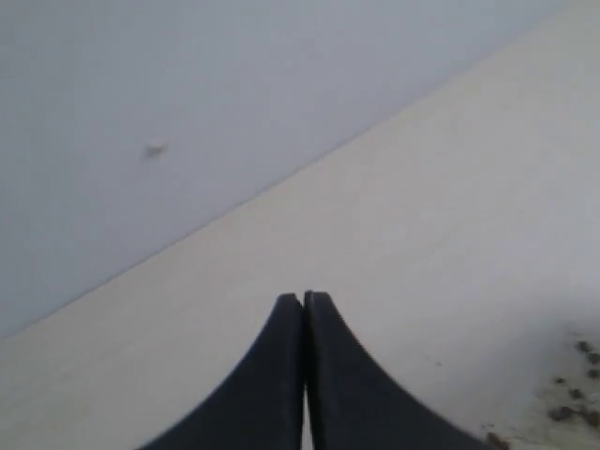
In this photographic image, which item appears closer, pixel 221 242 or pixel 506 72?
pixel 221 242

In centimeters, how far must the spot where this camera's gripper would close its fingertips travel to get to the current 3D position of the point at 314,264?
36.9

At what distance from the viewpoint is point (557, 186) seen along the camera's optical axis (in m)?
0.483

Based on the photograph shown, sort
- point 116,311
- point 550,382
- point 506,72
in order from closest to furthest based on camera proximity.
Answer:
point 550,382 < point 116,311 < point 506,72

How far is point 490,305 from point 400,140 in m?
0.257

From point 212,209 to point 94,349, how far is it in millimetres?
193

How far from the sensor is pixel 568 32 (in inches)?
26.51

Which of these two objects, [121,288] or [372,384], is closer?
[372,384]

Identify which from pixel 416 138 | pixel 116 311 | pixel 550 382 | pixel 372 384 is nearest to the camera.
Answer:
pixel 372 384

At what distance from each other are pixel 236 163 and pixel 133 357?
23.0cm

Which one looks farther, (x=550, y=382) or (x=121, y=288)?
(x=121, y=288)

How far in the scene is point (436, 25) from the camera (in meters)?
0.562

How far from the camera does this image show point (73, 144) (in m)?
0.422

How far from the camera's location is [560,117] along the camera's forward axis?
0.554m

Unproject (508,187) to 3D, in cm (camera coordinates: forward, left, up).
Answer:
(49.8, -22.5, 1.9)

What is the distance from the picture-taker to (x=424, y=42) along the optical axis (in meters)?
0.569

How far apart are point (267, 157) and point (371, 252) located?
0.557 ft

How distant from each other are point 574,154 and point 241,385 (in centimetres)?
53.8

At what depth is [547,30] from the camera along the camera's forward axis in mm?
691

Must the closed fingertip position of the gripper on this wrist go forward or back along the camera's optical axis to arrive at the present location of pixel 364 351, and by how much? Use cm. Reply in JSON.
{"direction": "back", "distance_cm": 3.2}

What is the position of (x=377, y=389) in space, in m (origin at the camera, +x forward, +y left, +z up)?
(0.074, -0.013, -0.029)

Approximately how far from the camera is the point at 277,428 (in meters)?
0.063

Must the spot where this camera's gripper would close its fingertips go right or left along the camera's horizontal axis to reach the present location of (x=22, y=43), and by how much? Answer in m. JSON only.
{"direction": "left", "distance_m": 0.210}

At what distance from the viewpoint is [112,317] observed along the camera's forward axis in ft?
1.656

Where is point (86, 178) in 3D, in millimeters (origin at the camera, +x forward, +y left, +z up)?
(449, 204, 25)

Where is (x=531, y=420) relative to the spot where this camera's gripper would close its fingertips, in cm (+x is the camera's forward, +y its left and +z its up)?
(21.8, -16.7, -12.5)

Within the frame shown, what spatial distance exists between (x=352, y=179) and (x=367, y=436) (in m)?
0.513
